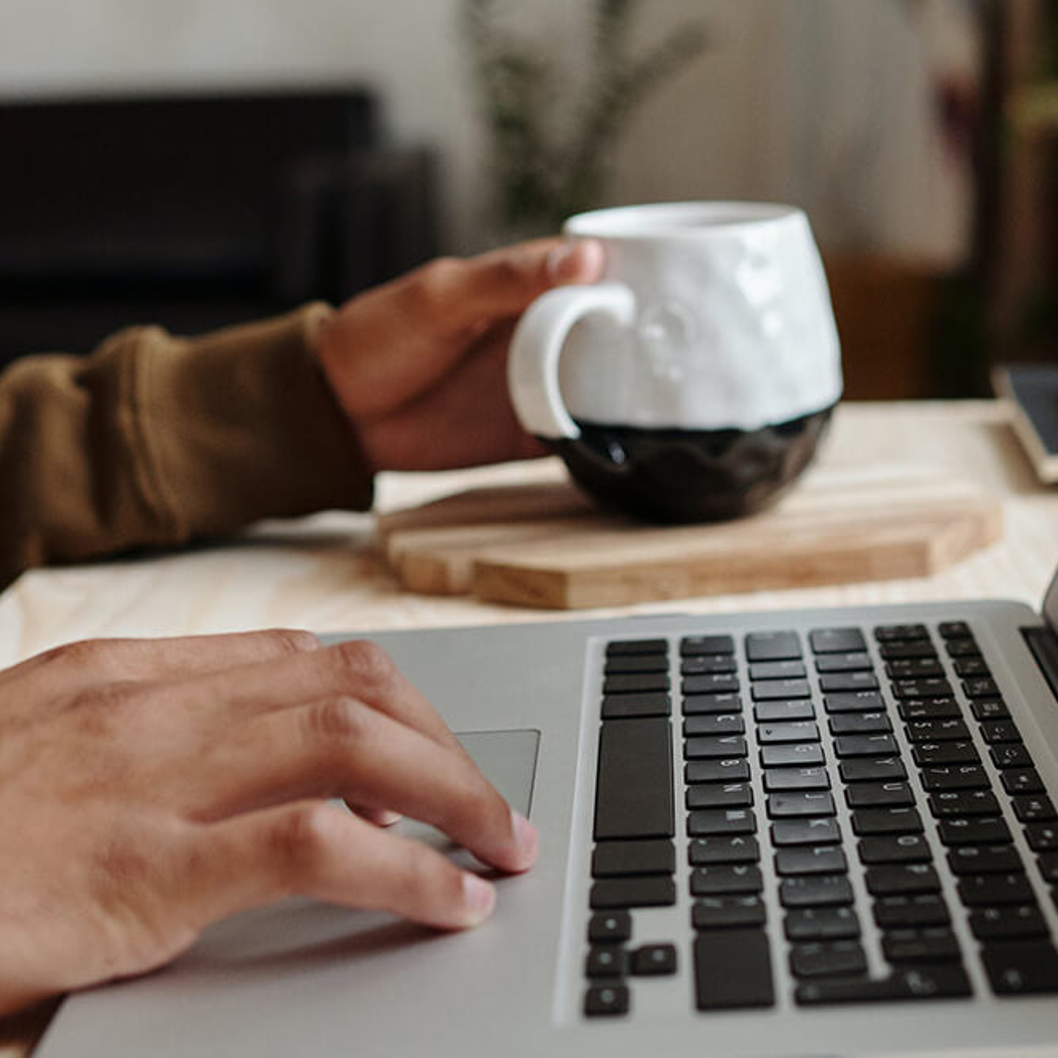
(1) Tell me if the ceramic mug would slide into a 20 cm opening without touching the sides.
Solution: Yes
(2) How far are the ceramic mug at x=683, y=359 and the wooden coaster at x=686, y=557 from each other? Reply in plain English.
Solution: Straight-line distance, the ceramic mug at x=683, y=359 to the wooden coaster at x=686, y=557: 6.3 cm.
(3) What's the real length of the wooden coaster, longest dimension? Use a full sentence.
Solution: A ruler laid along the wooden coaster would read about 19.6 cm.
